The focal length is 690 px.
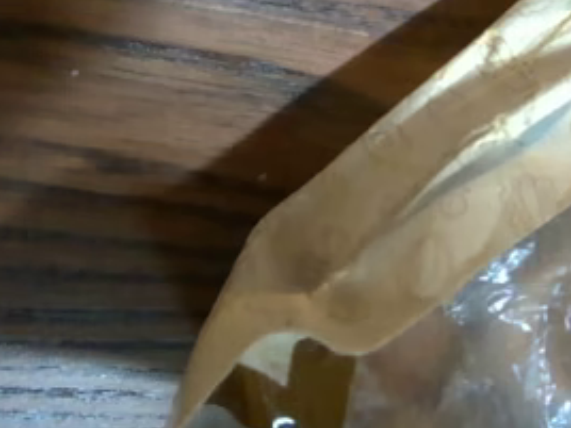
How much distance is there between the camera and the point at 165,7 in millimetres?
77

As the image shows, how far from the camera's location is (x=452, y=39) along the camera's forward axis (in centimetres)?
8.7

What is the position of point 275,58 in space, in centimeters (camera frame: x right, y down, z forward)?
(-0.1, -1.9, 8.2)

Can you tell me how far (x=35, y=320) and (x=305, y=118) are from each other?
43 millimetres

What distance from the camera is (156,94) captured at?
0.081 metres

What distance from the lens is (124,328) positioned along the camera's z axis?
3.79 inches

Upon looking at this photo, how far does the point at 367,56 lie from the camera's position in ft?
0.279

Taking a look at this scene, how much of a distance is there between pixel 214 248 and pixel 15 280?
0.079 feet

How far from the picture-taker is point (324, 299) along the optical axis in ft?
0.252

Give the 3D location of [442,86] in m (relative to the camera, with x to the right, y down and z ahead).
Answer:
(0.019, -0.016, 0.082)

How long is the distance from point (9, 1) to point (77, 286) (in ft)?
0.117

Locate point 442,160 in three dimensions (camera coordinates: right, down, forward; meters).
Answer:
(0.019, -0.006, 0.080)

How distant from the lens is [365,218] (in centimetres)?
8.0

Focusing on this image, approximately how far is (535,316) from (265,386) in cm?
3.4

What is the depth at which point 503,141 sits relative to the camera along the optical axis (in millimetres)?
79

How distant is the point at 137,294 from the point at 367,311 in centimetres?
3.4

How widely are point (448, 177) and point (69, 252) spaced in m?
0.047

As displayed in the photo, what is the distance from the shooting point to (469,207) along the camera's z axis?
79 mm
